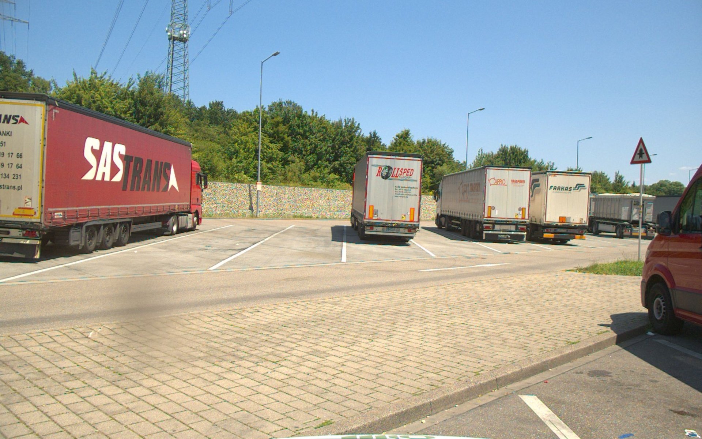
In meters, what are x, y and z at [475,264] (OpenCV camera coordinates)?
(3.76, 1.46, 18.65)

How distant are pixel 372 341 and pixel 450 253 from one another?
1784cm

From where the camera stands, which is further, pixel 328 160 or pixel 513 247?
pixel 328 160

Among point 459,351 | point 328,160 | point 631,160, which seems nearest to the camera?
point 459,351

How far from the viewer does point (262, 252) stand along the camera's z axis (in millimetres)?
20637

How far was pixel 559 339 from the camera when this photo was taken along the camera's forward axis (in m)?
7.08

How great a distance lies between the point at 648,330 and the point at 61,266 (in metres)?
13.1

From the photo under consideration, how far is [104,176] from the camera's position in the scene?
18.2 meters

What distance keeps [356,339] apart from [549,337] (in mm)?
2404

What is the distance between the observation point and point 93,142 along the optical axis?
17.3 m

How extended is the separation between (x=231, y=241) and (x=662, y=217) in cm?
1915

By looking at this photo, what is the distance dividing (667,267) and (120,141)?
16.6 metres

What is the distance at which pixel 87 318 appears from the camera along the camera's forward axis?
7940 millimetres

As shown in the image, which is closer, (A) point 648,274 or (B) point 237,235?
(A) point 648,274

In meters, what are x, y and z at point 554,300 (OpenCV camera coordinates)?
(3.39, 1.38, 10.13)

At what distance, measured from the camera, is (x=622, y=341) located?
7.45 meters

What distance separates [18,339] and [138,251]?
13.2 meters

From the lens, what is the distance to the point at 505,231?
32257mm

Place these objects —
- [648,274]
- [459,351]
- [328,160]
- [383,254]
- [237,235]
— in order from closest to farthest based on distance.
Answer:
[459,351] → [648,274] → [383,254] → [237,235] → [328,160]

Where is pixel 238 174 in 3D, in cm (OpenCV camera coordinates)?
(-1006, -334, 5004)

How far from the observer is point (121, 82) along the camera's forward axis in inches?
1792

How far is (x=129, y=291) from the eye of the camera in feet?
36.2

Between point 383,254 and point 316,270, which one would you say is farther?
point 383,254
